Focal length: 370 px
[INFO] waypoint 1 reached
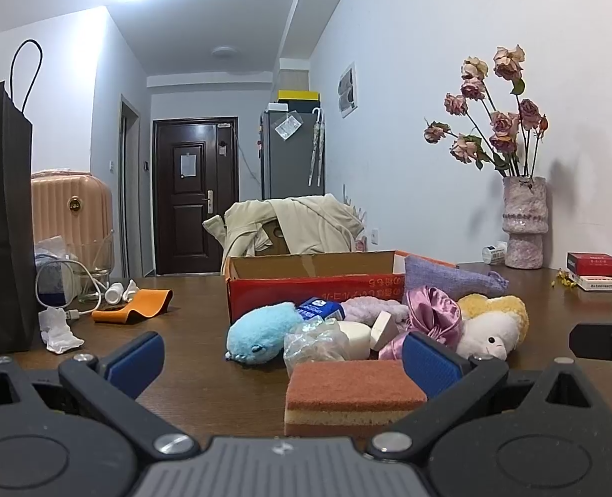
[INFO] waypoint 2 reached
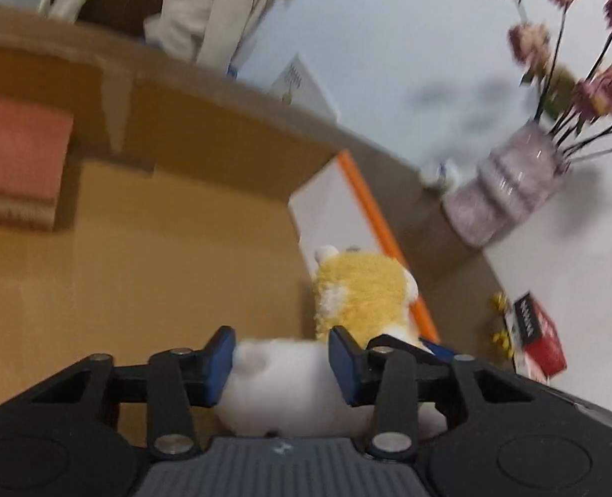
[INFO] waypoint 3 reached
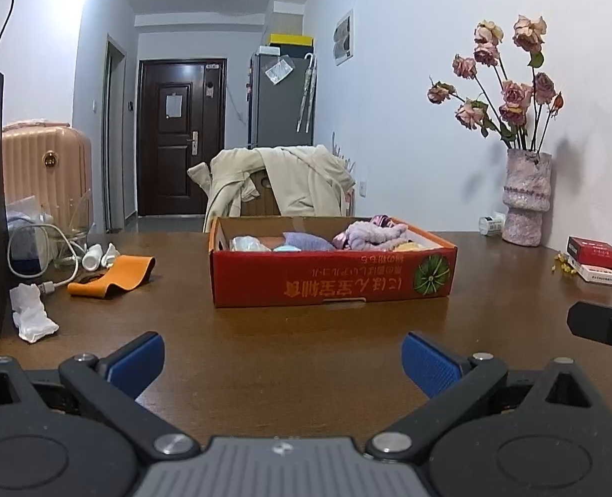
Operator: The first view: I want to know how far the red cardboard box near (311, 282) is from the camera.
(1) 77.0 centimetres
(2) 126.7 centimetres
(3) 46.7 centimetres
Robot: 3
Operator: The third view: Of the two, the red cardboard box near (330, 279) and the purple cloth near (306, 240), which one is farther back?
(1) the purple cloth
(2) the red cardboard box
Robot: 1
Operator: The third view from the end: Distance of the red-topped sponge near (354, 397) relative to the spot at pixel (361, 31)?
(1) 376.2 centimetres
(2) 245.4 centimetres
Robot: 2
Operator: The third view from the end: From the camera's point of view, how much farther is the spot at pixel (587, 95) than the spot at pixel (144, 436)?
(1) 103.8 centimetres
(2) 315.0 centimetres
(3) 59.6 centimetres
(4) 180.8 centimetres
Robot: 3
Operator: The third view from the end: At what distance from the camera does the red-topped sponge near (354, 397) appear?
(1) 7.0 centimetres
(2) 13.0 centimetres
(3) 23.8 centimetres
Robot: 3
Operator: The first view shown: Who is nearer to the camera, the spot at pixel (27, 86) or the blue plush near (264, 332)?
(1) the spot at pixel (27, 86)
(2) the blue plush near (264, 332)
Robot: 2
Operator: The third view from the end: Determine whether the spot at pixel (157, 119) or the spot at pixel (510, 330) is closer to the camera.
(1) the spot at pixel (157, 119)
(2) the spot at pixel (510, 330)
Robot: 2
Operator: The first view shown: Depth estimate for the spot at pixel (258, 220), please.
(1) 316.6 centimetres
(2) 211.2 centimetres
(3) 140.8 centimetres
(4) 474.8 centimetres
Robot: 3
